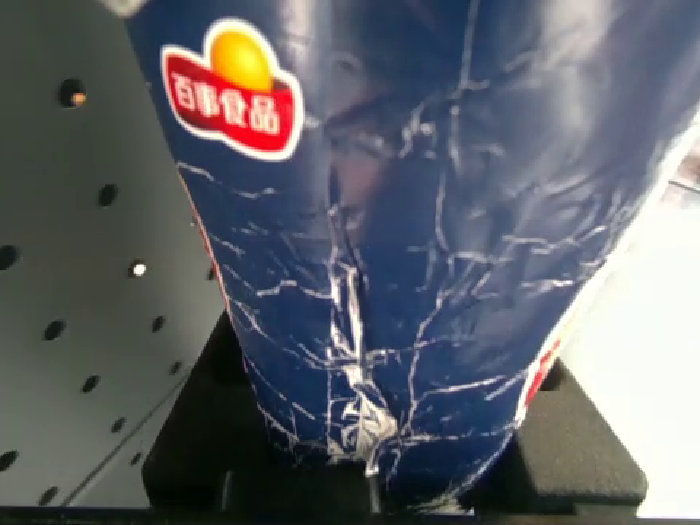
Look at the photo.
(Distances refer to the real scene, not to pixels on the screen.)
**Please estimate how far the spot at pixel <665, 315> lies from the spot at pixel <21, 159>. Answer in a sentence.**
The distance of the spot at pixel <665, 315> from the spot at pixel <21, 159> is about 353 mm.

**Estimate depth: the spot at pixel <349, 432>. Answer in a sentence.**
The depth of the spot at pixel <349, 432> is 64 mm.

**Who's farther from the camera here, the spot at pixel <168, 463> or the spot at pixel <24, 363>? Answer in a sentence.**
Between the spot at pixel <24, 363> and the spot at pixel <168, 463>, the one that lies farther from the camera is the spot at pixel <24, 363>.

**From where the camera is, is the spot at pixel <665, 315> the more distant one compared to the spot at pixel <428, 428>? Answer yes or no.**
yes

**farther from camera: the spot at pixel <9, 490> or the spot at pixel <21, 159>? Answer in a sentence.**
Of the pair the spot at pixel <9, 490> and the spot at pixel <21, 159>, the one farther out is the spot at pixel <9, 490>.

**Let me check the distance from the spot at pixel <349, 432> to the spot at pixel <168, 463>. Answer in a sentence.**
The estimated distance from the spot at pixel <168, 463> to the spot at pixel <349, 432> is 27 mm.

